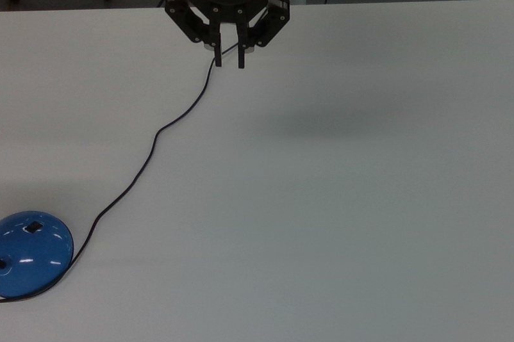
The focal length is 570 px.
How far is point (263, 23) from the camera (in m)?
0.650
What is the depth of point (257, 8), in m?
0.604
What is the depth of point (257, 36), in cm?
64.6
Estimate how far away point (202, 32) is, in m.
0.641
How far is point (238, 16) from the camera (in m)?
0.604
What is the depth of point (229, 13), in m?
0.609
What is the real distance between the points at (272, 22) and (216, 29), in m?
0.061
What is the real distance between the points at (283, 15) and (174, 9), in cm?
11.4
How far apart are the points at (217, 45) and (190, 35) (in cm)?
3.4
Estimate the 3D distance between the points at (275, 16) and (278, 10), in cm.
0.7
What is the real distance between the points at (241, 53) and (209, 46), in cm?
3.7
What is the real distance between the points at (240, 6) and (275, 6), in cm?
4.0
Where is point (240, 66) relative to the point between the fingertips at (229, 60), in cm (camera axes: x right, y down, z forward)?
1.5, 0.9, -0.6
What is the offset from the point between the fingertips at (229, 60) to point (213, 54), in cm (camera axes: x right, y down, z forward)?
-1.5, -0.1, -2.1
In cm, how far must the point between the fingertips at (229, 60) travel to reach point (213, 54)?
2.7
